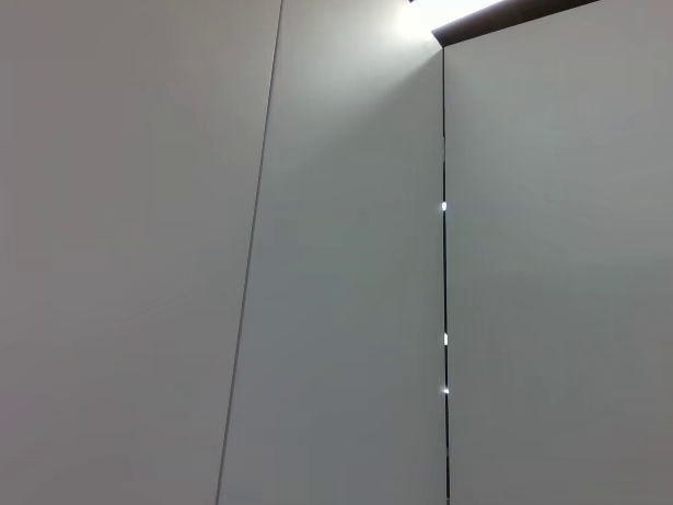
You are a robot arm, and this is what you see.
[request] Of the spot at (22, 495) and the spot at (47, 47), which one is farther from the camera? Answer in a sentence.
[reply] Between the spot at (47, 47) and the spot at (22, 495), the one lying at greater depth is the spot at (47, 47).
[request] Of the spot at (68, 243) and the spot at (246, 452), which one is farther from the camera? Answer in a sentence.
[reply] Between the spot at (246, 452) and the spot at (68, 243), the one lying at greater depth is the spot at (246, 452).
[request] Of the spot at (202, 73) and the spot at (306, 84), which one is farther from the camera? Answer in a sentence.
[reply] Between the spot at (306, 84) and the spot at (202, 73), the one lying at greater depth is the spot at (306, 84).
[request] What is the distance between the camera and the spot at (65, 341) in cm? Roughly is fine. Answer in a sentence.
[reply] The range from the camera to the spot at (65, 341) is 39 cm.
